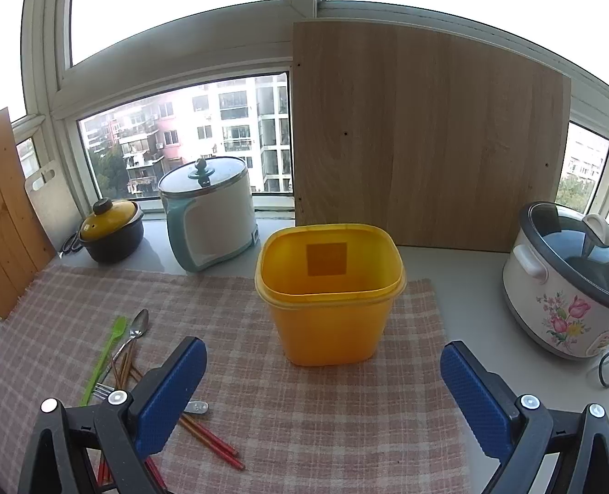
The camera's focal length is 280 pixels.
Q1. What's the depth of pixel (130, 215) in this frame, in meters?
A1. About 0.525 m from the camera.

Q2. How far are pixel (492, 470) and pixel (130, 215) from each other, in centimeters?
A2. Straight line: 74.5 cm.

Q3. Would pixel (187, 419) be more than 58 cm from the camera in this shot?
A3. No.

